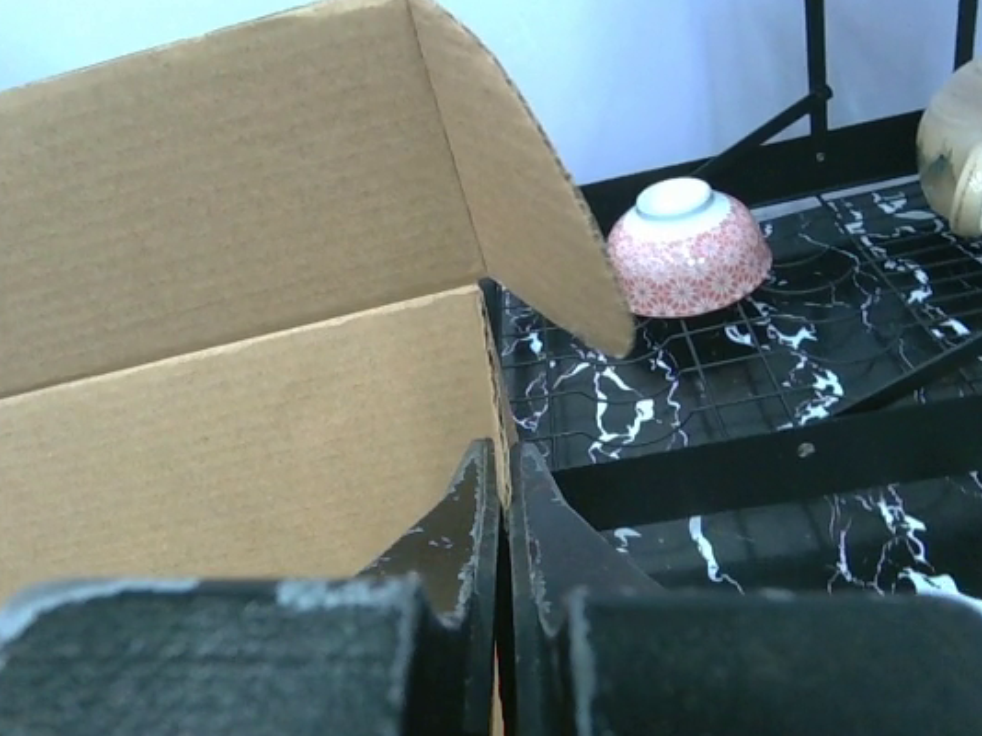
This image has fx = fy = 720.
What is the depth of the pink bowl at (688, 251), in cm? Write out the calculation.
True size ~ 9.2 cm
Edge pixels: (663, 183), (712, 310)
Size in the image = sqrt((712 - 663)**2 + (310 - 183)**2) = 136 px
Depth = focal length * true size / size in the image = 720 * 9.2 / 136 = 48.7 cm
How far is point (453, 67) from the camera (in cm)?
12.5
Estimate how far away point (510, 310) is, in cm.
57.2
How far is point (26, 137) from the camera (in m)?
0.13
